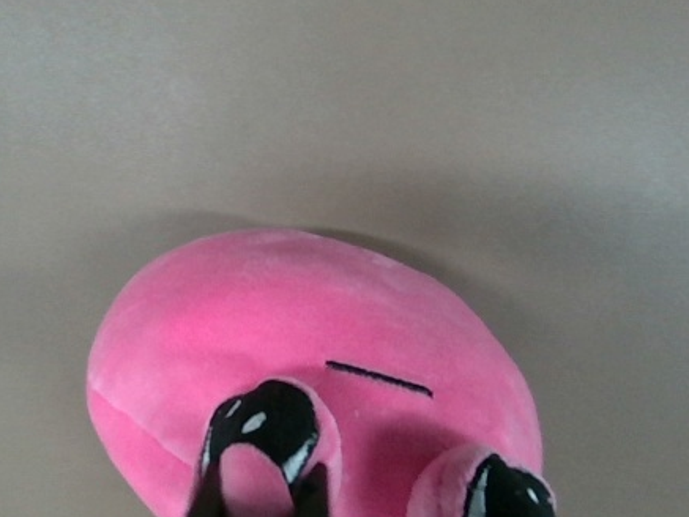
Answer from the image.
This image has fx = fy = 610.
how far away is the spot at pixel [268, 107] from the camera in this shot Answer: 285 millimetres
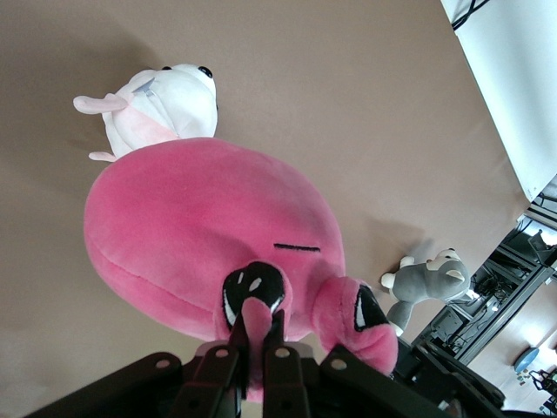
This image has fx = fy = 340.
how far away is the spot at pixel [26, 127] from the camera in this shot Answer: 401 millimetres
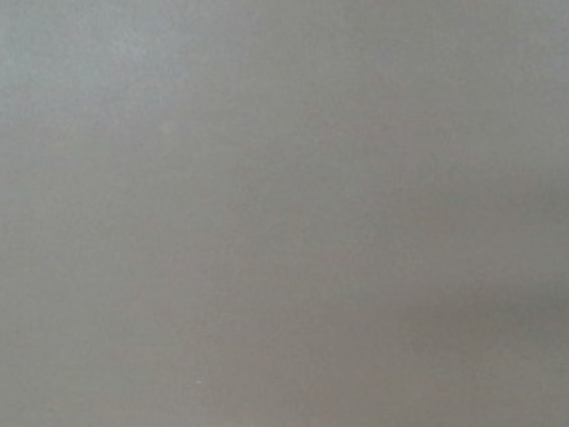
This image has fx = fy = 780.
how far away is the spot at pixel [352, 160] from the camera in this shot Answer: 578 millimetres
